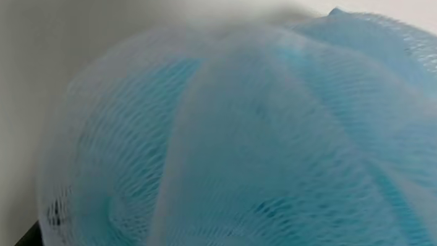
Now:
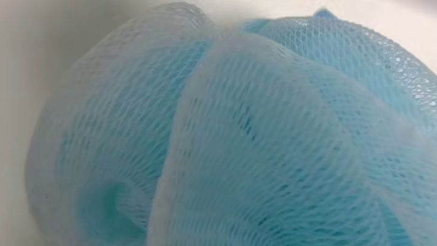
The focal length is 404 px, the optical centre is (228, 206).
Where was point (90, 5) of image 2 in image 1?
out of view
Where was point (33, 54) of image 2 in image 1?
out of view
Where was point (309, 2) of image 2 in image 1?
out of view
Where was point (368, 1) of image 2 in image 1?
out of view
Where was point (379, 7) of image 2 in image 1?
out of view
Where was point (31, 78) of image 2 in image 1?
out of view
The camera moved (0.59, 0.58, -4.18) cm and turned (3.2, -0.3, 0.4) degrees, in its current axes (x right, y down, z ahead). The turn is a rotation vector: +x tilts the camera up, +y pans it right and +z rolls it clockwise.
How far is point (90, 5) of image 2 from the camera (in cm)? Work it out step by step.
Same point in image 1: out of view, so can't triangulate
Depth ~ 19.5 cm
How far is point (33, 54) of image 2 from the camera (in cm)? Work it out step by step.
Same point in image 1: out of view, so can't triangulate
Depth ~ 18.7 cm
